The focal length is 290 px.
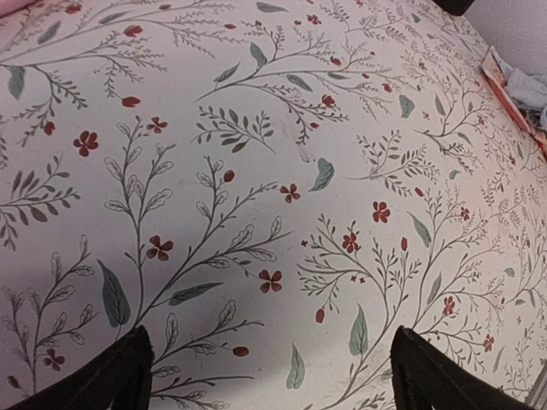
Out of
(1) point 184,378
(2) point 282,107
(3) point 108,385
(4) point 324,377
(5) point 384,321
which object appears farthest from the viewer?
(2) point 282,107

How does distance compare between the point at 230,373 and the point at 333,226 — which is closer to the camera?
the point at 230,373

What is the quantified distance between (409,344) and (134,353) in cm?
9.1

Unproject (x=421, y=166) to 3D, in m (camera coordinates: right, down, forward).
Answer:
(0.128, -0.029, 0.224)

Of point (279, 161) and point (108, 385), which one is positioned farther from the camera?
point (279, 161)

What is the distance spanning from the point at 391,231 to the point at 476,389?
0.485 feet

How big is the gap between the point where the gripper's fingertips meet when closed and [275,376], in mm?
62

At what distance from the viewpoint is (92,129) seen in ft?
0.499

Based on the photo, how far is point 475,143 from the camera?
0.270 meters

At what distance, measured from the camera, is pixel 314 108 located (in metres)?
0.207

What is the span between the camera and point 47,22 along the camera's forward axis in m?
0.165

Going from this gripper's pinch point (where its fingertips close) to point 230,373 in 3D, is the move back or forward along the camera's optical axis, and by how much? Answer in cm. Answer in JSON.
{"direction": "forward", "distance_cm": 3.9}

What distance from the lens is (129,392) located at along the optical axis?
77mm

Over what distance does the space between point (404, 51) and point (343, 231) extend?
0.246m

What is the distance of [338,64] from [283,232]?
0.163 metres

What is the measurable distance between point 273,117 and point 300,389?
6.74 inches

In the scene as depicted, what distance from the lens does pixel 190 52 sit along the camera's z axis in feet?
0.629

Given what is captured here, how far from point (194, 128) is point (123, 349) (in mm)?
134

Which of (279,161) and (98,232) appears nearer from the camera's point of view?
(98,232)

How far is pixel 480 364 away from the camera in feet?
0.589

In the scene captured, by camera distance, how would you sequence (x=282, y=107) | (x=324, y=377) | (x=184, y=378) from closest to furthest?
(x=184, y=378) → (x=324, y=377) → (x=282, y=107)

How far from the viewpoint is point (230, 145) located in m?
0.176

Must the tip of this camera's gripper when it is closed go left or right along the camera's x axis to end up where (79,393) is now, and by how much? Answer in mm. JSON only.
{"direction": "left", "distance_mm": 48}

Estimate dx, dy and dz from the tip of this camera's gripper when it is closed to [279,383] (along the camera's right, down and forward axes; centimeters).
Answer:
(0.4, 4.8, 4.3)

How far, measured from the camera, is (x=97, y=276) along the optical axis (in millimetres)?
129

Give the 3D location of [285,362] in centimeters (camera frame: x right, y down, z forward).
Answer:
(0.8, 8.8, 14.2)

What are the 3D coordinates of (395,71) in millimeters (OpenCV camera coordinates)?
(128, -133, 261)
